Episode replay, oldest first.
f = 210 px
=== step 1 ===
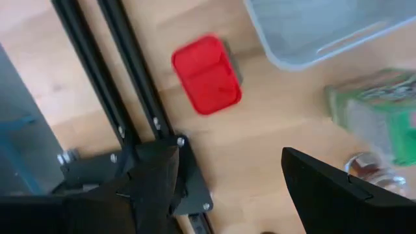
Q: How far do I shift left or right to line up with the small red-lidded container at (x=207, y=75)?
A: 0.5 inches to the left
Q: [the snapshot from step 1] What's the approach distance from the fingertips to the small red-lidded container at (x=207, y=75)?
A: 3.6 inches
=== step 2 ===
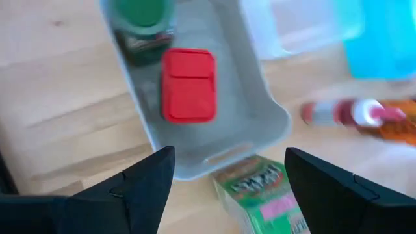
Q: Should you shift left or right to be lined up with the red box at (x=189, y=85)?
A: Left
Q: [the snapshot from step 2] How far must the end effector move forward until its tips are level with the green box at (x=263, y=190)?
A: 2.3 inches
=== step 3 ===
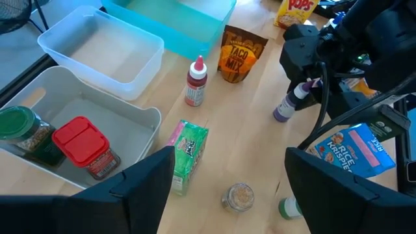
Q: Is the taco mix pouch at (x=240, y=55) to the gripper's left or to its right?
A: Right
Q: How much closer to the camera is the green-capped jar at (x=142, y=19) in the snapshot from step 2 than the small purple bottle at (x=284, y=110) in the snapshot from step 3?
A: 10.3 inches
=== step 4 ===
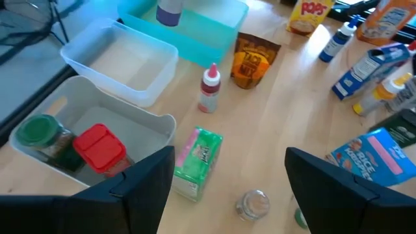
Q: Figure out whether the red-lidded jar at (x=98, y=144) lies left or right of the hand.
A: Left
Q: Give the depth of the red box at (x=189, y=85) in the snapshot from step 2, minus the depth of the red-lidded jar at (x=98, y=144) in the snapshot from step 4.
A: -3.9 inches
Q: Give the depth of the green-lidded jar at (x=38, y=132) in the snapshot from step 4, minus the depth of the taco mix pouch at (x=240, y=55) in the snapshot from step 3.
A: -5.9 inches
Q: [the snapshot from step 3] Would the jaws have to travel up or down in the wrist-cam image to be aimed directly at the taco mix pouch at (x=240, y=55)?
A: Up
